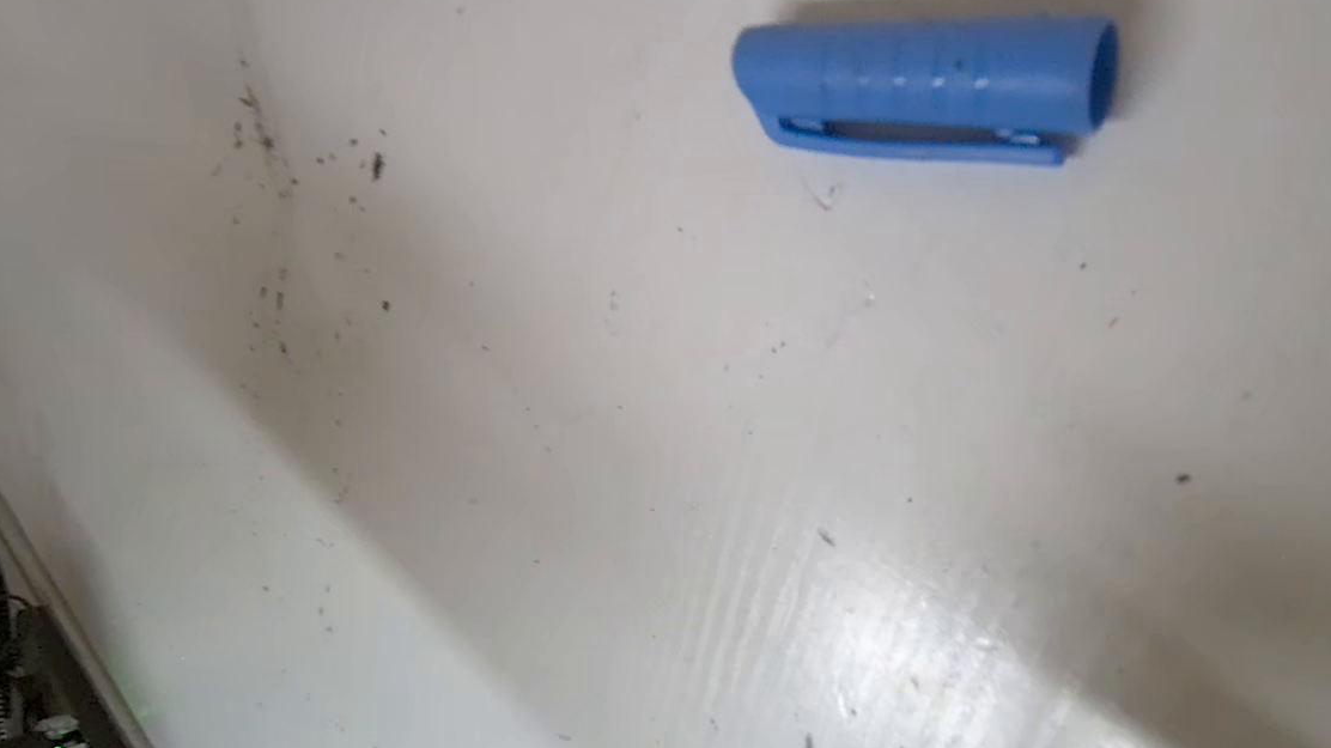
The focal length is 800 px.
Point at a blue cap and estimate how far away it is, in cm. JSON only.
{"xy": [929, 86], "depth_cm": 10.9}
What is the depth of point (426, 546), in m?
0.213
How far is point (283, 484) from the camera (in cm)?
25.6
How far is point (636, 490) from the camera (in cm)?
16.5
